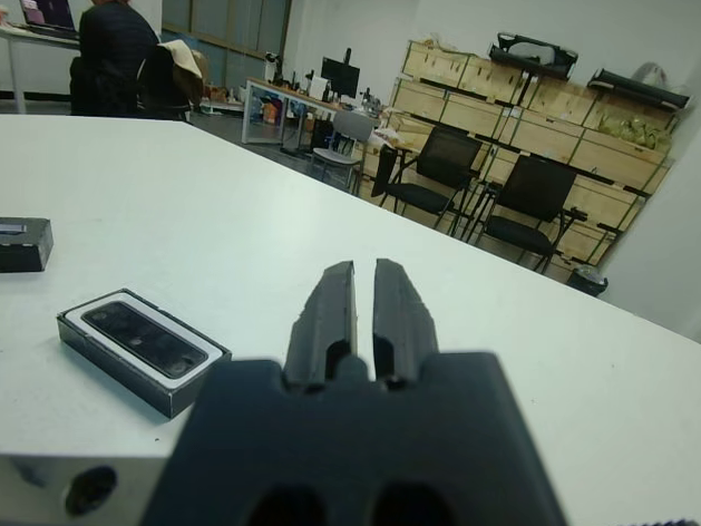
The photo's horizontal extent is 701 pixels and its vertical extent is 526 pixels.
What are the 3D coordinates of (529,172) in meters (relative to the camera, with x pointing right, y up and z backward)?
(1.199, 0.606, -2.203)

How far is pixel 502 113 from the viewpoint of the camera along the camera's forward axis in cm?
247.2

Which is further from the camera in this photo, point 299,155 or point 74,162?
point 299,155

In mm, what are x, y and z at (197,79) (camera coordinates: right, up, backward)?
(-909, 1091, -2060)

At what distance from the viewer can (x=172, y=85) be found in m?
2.07

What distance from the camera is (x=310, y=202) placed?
2.013 ft

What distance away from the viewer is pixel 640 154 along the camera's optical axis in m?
2.07

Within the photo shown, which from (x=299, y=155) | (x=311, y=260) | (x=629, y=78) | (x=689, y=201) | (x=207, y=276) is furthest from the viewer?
(x=299, y=155)

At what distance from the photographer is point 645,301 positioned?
196.8 centimetres

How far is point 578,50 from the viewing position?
2.30 meters

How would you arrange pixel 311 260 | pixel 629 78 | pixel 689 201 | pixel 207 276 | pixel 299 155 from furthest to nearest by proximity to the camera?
pixel 299 155 → pixel 629 78 → pixel 689 201 → pixel 311 260 → pixel 207 276

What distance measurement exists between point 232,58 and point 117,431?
4935 millimetres

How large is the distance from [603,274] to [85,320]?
2686mm

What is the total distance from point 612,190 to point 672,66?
87.4 cm

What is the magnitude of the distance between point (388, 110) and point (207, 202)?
2.76 metres

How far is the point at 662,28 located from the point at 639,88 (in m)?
0.51

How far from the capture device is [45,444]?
166 mm

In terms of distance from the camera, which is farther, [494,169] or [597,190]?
[494,169]

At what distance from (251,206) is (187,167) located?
174mm

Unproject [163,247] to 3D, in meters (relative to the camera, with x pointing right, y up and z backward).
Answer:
(-0.197, 0.015, -0.357)

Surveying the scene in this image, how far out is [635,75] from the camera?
215.4cm

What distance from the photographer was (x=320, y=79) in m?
3.55

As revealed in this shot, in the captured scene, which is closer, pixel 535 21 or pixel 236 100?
pixel 535 21
